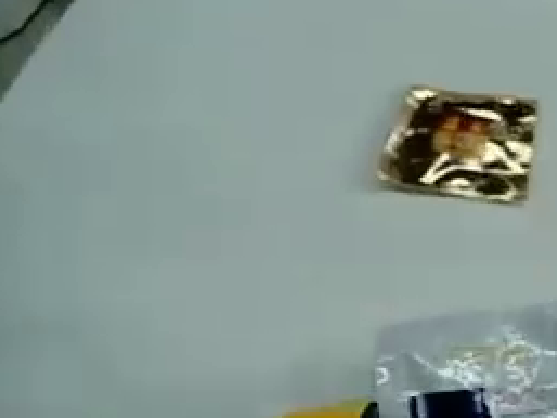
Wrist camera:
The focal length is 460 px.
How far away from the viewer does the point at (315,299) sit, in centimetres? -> Roughly 17.0 centimetres.
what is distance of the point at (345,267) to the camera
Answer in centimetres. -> Roughly 17.3 centimetres.
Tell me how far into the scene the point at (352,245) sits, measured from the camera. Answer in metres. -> Roughly 0.178 metres.
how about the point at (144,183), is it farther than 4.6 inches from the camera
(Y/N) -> Y.
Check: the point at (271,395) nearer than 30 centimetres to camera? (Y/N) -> Y.
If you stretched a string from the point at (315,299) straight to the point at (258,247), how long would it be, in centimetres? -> Roughly 3.5 centimetres.
